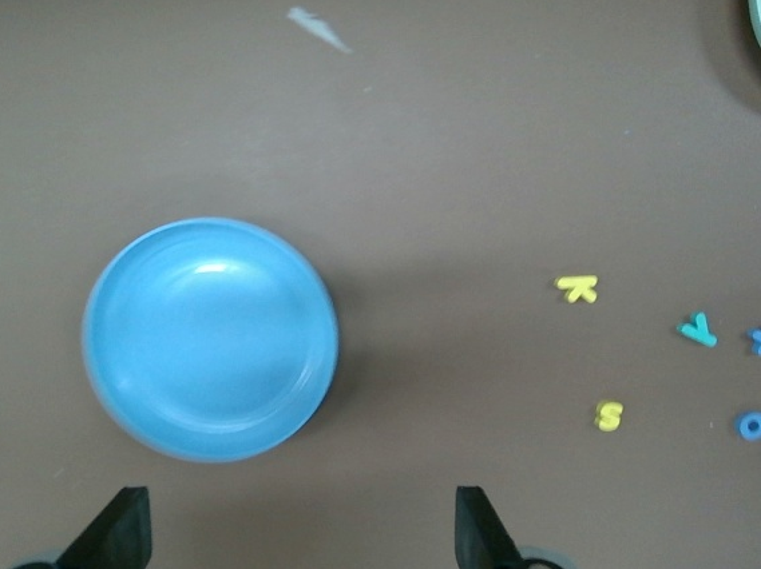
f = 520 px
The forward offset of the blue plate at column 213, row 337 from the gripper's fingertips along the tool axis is 26.4 cm.
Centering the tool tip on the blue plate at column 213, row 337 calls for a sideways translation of 9.2 cm left.
